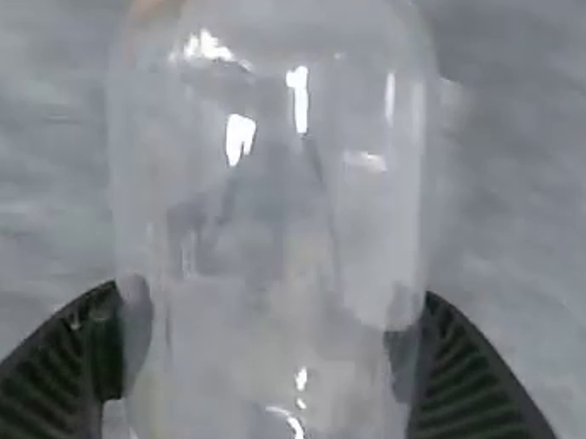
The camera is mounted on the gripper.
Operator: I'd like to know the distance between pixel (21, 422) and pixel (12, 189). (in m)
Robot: 0.150 m
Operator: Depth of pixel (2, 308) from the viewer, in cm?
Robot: 24.0 cm
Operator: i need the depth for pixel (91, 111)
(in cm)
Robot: 23.3 cm
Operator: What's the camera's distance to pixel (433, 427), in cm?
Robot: 10.1 cm
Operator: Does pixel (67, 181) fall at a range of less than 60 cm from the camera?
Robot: Yes
